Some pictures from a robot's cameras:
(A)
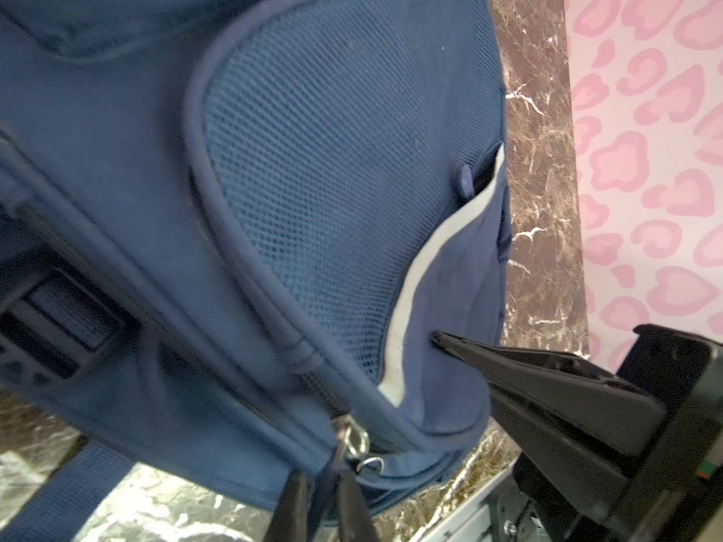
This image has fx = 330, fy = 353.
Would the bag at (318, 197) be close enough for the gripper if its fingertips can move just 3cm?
No
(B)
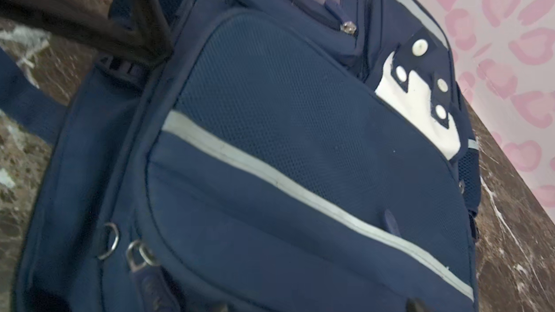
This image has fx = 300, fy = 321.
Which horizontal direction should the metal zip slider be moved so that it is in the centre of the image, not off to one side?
Right
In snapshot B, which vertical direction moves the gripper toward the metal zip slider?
Down
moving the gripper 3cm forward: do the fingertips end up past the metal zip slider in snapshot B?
Yes
